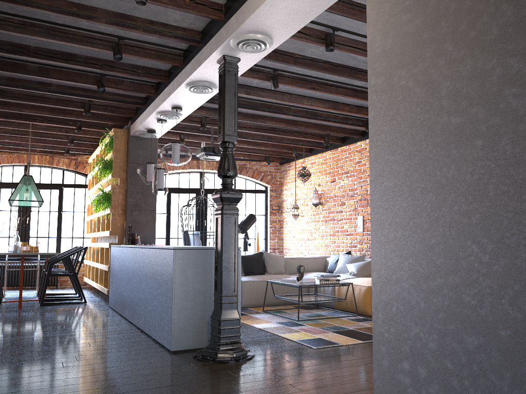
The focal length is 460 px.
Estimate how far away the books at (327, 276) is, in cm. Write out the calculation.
Opposite edges: (314, 276), (340, 275)
True size: about 32.1 cm
Size in the image = sqrt((340 - 314)^2 + (276 - 275)^2) = 26 px
Depth = focal length * true size / size in the image = 460 * 32.1 / 26 = 567.9 cm
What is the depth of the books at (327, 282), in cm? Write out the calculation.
Opposite edges: (315, 281), (339, 282)
True size: about 29.4 cm
Size in the image = sqrt((339 - 315)^2 + (282 - 281)^2) = 24 px
Depth = focal length * true size / size in the image = 460 * 29.4 / 24 = 563.5 cm
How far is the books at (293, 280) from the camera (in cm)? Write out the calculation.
Opposite edges: (279, 280), (310, 282)
True size: about 38.1 cm
Size in the image = sqrt((310 - 279)^2 + (282 - 280)^2) = 31 px
Depth = focal length * true size / size in the image = 460 * 38.1 / 31 = 565.4 cm
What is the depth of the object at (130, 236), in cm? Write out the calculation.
Opposite edges: (130, 225), (129, 245)
True size: about 27.7 cm
Size in the image = sqrt((130 - 129)^2 + (245 - 225)^2) = 20 px
Depth = focal length * true size / size in the image = 460 * 27.7 / 20 = 637.1 cm
